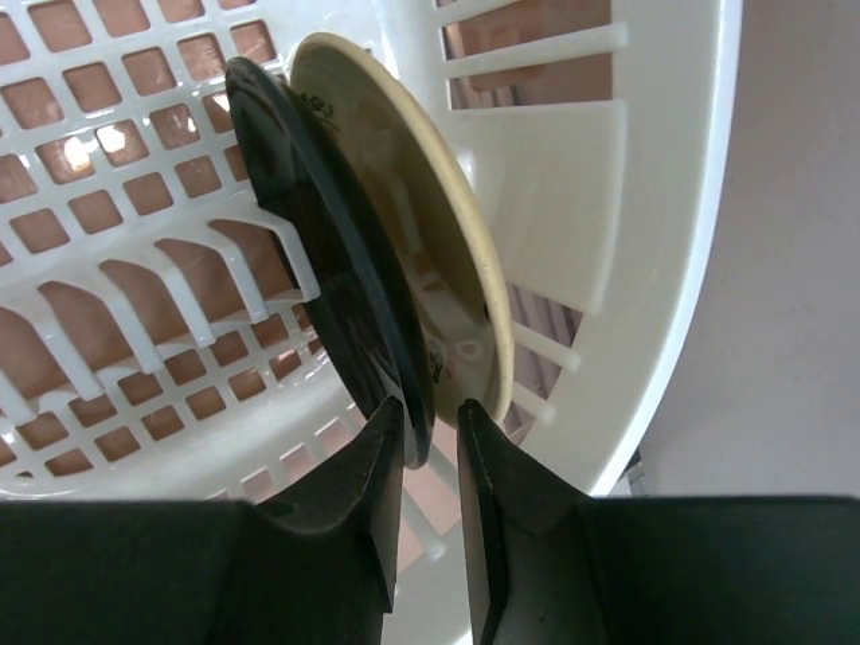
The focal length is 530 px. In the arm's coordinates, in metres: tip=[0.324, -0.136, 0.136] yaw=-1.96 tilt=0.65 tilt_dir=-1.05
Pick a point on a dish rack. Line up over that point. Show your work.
Dish rack: pixel (583, 113)
Going straight down, the gripper lands at: (423, 399)
Gap right in the image ≈ 0.076 m
Gap up in the image ≈ 0.076 m
Image right, in the arm's axes = (cos(yaw), sin(yaw)) = (cos(-1.96), sin(-1.96)) = (-0.379, -0.925)
Image up, in the arm's axes = (-sin(yaw), cos(yaw)) = (0.925, -0.379)
Move = gap right × image right + gap up × image up = 0.076 × (-0.379, -0.925) + 0.076 × (0.925, -0.379) = (0.041, -0.099) m
Target = tip + move = (0.324, -0.136) + (0.041, -0.099) = (0.365, -0.235) m
Distance to move = √(0.041² + (-0.099)²) = 0.107 m
Lined up to begin with (within 0.02 m)? 0.107 ≥ 0.02, so no
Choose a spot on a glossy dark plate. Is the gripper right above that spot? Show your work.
Glossy dark plate: pixel (359, 268)
Going straight down, the gripper lands at: (423, 399)
Gap right in the image ≈ -0.018 m
Gap up in the image ≈ 0.040 m
Image right, in the arm's axes = (cos(yaw), sin(yaw)) = (cos(-1.96), sin(-1.96)) = (-0.379, -0.925)
Image up, in the arm's axes = (-sin(yaw), cos(yaw)) = (0.925, -0.379)
Move = gap right × image right + gap up × image up = -0.018 × (-0.379, -0.925) + 0.040 × (0.925, -0.379) = (0.044, 0.001) m
Target = tip + move = (0.324, -0.136) + (0.044, 0.001) = (0.368, -0.135) m
Distance to move = √(0.044² + 0.001²) = 0.044 m
Lined up (within 0.02 m)? 0.044 ≥ 0.02, so no
